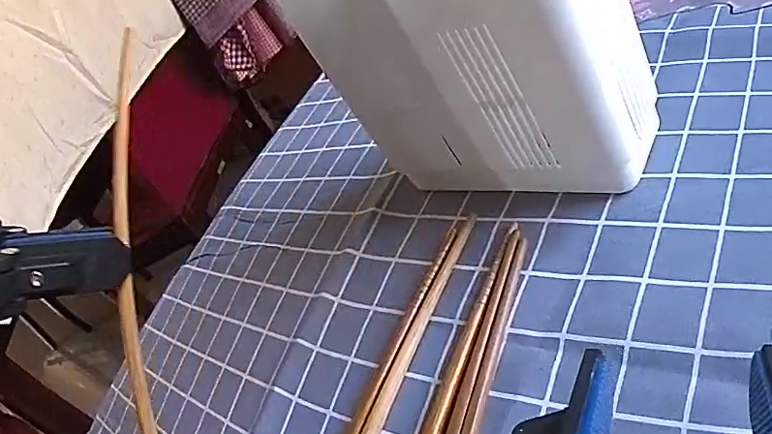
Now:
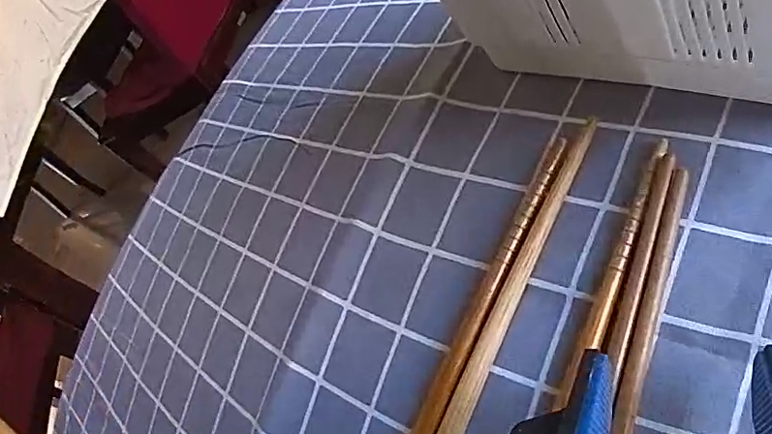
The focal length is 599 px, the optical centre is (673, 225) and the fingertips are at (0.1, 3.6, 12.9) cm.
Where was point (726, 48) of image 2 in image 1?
[542, 158]
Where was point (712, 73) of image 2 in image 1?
[541, 176]
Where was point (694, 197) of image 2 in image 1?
[532, 256]
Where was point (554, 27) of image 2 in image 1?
[446, 157]
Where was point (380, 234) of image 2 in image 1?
[339, 301]
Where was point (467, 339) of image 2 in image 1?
[389, 358]
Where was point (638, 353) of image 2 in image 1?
[490, 353]
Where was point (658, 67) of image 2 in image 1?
[510, 177]
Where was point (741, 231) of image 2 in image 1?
[559, 273]
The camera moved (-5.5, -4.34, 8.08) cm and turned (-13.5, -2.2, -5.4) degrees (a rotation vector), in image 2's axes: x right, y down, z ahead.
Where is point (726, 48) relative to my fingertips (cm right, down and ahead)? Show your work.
Match in image 1: (542, 158)
Lens distortion: small
Without the rotation = (542, 158) rotated by (13.5, 2.2, 5.4) degrees = (573, -2)
Disparity in x = 573 - 726 = -153 px
Pixels from centre = 573 - 673 = -100 px
Depth = (focal length · move right - pixels from centre · move ahead) / disparity = (599 · (-5.5) - (-100) · 8.08) / (-153) = (-3294.5 - (-808)) / (-153) = -2486.5 / (-153) = 16.3 cm
Right of the camera = (x - centre x) · depth / focal length = (726 - 673) · 16.3 / 599 = 1.4 cm
Down from the camera = (y - centre y) · depth / focal length = (48 - 225) · 16.3 / 599 = -4.8 cm
Offset = (right, down, depth) - fingertips = (1.4, -4.8, 16.3) - (0.1, 3.6, 12.9) = (1.3, -8.4, 3.4) cm
Would closing now pinch that exact spot? no
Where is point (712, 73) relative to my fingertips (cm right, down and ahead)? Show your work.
Match in image 1: (541, 176)
Lens distortion: small
Without the rotation = (541, 176) rotated by (13.5, 2.2, 5.4) degrees = (571, 18)
Disparity in x = 571 - 712 = -141 px
Pixels from centre = 571 - 673 = -102 px
Depth = (focal length · move right - pixels from centre · move ahead) / disparity = (599 · (-5.5) - (-102) · 8.08) / (-141) = (-3294.5 - (-824.16)) / (-141) = -2470.34 / (-141) = 17.5 cm
Right of the camera ≈ 1.2 cm
Down from the camera ≈ -4.6 cm
Offset = (right, down, depth) - fingertips = (1.2, -4.6, 17.5) - (0.1, 3.6, 12.9) = (1.1, -8.2, 4.6) cm
Would closing now pinch that exact spot? no
